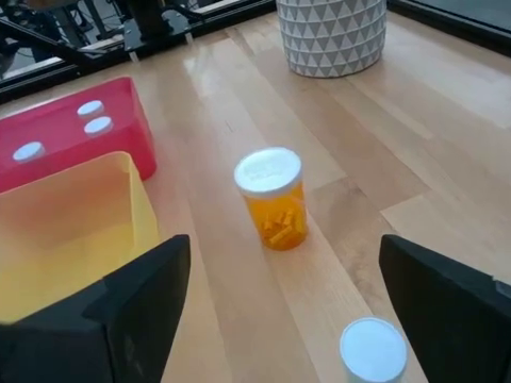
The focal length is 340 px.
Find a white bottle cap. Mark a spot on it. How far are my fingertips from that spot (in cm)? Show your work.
Where the fingertips would meet: at (289, 248), depth ≈ 10.9 cm
White bottle cap: at (31, 150), depth ≈ 32.6 cm
Ahead = object depth - fingertip depth = 32.6 - 10.9 = 21.7 cm
Right of the fingertips ≈ -22.5 cm
Down from the fingertips ≈ -5.6 cm
Straight-line distance = √(ahead² + right² + down²) = √(21.7² + (-22.5)² + (-5.6)²) = 31.8 cm
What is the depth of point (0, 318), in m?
0.27
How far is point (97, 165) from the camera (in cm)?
28.3
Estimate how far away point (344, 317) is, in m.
0.21
